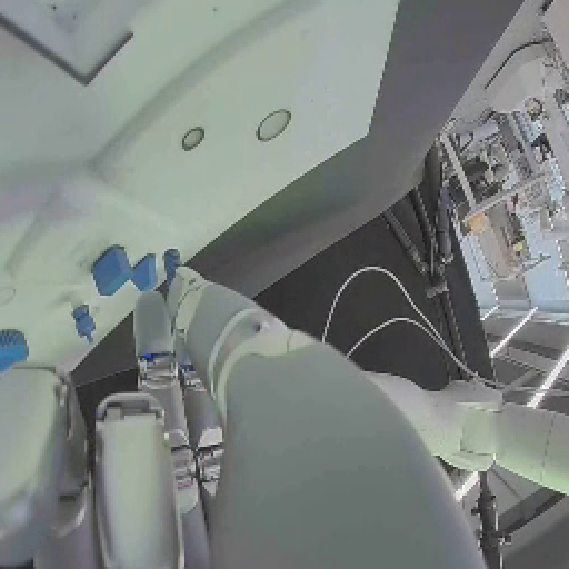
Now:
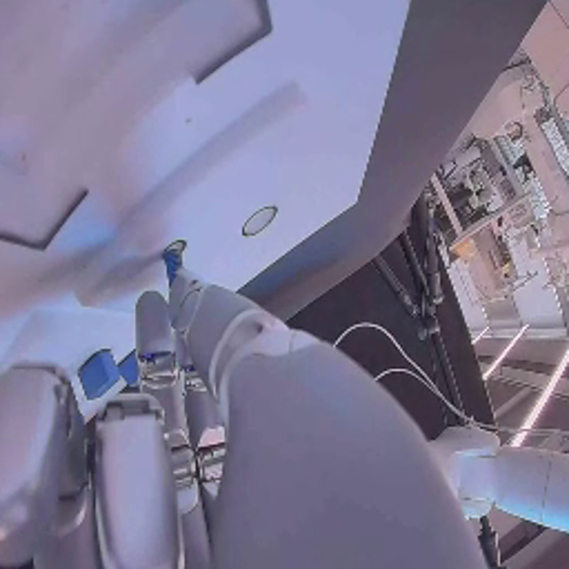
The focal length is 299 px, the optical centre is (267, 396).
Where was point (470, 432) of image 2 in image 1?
[474, 386]
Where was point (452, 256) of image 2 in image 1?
[464, 230]
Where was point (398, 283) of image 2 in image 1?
[408, 239]
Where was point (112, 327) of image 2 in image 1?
[128, 224]
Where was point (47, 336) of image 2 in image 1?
[66, 217]
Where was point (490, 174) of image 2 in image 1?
[507, 150]
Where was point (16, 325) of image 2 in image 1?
[39, 196]
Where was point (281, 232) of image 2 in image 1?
[294, 148]
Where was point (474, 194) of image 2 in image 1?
[490, 169]
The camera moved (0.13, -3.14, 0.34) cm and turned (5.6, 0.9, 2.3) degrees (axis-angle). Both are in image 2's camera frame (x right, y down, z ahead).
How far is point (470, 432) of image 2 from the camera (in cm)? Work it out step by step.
Same point in image 1: (474, 386)
Lens distortion: too large to triangulate
Depth by eye ≈ 42.2 cm
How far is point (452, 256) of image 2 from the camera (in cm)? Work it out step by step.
Same point in image 1: (464, 230)
Lens distortion: too large to triangulate
Depth by eye ≈ 285.5 cm
